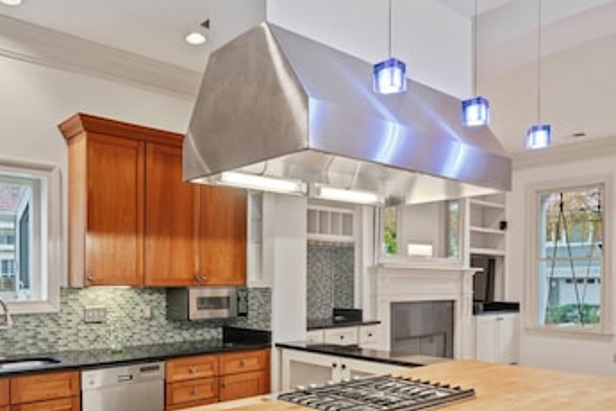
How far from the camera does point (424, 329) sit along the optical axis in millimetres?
6308

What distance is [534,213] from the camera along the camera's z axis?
8.12 m

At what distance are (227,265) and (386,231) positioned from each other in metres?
2.32

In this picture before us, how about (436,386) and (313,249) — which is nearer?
(436,386)

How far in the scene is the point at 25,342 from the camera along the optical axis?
3177 mm

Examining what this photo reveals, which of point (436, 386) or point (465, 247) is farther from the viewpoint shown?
point (465, 247)

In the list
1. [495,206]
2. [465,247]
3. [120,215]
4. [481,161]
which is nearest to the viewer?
[481,161]

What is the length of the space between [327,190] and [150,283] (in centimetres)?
160

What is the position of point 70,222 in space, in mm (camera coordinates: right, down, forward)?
(-1631, 110, 3474)

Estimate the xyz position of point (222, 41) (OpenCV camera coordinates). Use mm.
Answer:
(-388, -704, 2413)

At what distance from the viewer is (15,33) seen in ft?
11.1

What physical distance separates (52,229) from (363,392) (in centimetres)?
241

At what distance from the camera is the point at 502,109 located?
6081mm

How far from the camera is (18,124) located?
11.1 feet

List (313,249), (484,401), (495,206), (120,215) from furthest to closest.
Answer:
(495,206), (313,249), (120,215), (484,401)

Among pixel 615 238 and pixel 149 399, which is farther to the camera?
pixel 615 238

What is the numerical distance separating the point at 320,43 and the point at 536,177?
655 cm

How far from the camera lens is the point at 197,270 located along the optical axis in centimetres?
388

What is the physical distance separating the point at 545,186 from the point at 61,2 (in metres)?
6.77

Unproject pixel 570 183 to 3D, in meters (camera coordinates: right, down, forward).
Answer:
(3.37, -0.23, 7.81)

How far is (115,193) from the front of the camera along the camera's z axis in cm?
347

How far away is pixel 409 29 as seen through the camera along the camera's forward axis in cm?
293

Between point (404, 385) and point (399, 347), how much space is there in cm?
371
